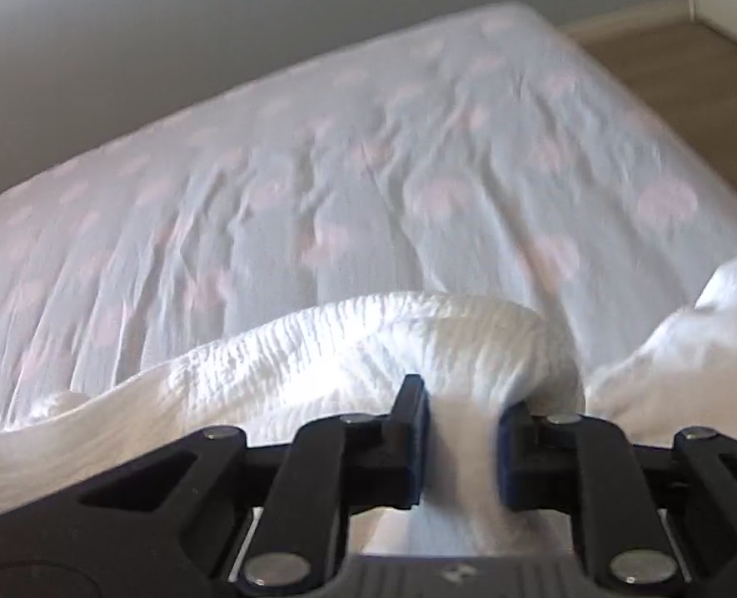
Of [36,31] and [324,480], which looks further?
[36,31]

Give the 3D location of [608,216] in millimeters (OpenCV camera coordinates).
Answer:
(250, -85, 612)

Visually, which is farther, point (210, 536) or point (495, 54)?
point (495, 54)

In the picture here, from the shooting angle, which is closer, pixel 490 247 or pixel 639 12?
pixel 490 247

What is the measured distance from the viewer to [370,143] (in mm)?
891

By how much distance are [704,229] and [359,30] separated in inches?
62.24

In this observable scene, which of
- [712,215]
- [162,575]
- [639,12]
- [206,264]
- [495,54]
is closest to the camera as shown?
[162,575]

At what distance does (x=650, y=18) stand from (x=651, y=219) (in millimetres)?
1807

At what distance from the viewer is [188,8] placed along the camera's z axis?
69.69 inches

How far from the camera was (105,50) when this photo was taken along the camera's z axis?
6.017ft

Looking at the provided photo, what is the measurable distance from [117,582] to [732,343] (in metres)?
0.314

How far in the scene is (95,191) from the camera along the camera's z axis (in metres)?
1.128

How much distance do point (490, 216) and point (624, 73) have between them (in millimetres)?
1533

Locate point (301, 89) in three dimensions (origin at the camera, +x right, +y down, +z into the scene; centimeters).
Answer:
(-13.5, -39.8, 114.1)

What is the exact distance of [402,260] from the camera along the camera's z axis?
669 mm

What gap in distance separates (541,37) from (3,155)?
6.674 feet

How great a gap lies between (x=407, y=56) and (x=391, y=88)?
137 millimetres

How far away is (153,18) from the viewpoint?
178.3 cm

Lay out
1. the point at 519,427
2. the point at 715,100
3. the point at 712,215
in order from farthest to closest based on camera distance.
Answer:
the point at 715,100 > the point at 712,215 > the point at 519,427

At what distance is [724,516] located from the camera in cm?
6.0

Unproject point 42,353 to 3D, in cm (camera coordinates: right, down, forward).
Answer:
(-45.8, 8.4, 78.2)

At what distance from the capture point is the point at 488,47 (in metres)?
1.028

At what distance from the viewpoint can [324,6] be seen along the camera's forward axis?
5.921ft
